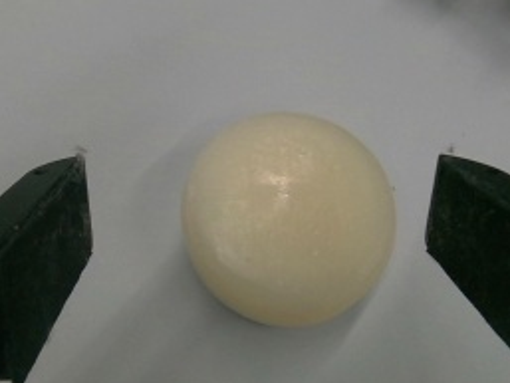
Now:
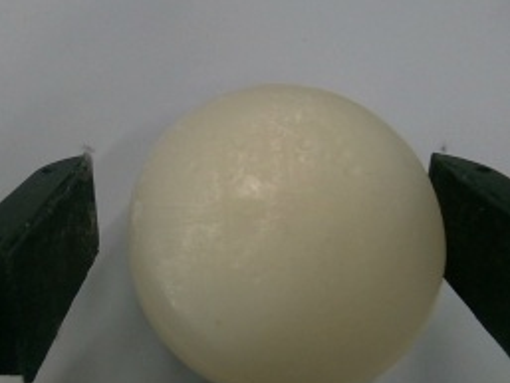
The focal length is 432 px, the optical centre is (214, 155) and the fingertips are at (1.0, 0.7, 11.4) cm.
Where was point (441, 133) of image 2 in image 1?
[402, 151]
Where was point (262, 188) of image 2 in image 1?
[275, 178]
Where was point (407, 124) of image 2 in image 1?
[377, 143]
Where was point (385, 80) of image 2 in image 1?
[359, 111]
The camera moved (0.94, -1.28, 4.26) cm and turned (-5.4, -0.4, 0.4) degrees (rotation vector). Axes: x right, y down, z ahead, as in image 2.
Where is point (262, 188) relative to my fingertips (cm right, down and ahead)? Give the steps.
Match in image 1: (275, 178)
Lens distortion: small
With the camera's turn undone = (275, 178) rotated by (5.4, 0.4, -0.4) degrees = (278, 137)
Shift in y = 137 − 188 = -51 px
Pixels from centre = 137 − 155 = -18 px
Depth = (focal length × move down − pixels from centre × move ahead) / shift = (432 × (-1.28) − (-18) × 4.26) / (-51) = (-552.96 − (-76.68)) / (-51) = -476.28 / (-51) = 9.3 cm
Right of the camera = (x − centre x) × depth / focal length = (262 − 214) × 9.3 / 432 = 1.0 cm
Down from the camera = (y − centre y) × depth / focal length = (188 − 155) × 9.3 / 432 = 0.7 cm
From the fingertips = (right, down, depth) − fingertips = (1.0, 0.7, 9.3) − (1.0, 0.7, 11.4) = (0.0, 0.0, -2.1) cm
Between the fingers? yes
